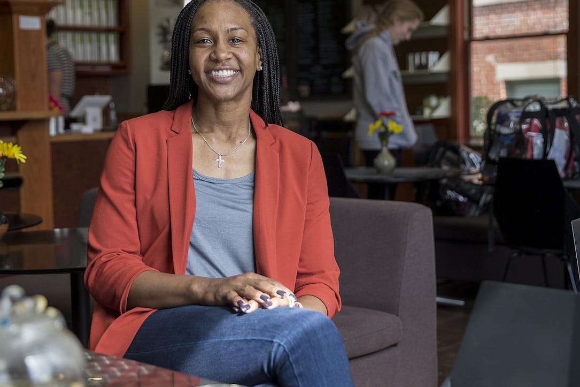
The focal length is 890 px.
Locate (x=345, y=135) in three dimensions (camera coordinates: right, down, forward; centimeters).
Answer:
(53, -56, 861)

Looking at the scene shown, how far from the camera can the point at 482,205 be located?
194 inches

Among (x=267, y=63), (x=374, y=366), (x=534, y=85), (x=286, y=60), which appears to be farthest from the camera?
(x=286, y=60)

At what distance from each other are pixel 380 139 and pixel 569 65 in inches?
126

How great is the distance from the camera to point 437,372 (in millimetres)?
2821

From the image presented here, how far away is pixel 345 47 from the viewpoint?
8854mm

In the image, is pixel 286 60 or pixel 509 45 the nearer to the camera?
pixel 509 45

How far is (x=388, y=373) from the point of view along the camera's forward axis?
261cm

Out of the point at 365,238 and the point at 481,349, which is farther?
the point at 365,238

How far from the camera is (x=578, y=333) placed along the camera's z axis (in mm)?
1017

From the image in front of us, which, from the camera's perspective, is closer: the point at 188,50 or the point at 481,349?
the point at 481,349

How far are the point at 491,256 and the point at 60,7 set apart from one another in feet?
20.6

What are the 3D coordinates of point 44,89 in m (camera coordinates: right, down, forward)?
(-1.57, -0.66, 5.66)

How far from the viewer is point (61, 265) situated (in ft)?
7.51

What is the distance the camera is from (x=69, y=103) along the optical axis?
360 inches

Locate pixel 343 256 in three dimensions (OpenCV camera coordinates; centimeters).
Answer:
(16, 19, 275)

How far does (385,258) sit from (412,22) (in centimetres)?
307

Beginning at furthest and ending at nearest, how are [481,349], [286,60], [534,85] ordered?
1. [286,60]
2. [534,85]
3. [481,349]

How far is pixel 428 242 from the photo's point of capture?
269 cm

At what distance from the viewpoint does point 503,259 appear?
4.53 meters

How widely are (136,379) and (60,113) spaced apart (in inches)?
191

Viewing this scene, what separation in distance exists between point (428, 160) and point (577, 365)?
468cm

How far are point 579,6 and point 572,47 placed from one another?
13.1 inches
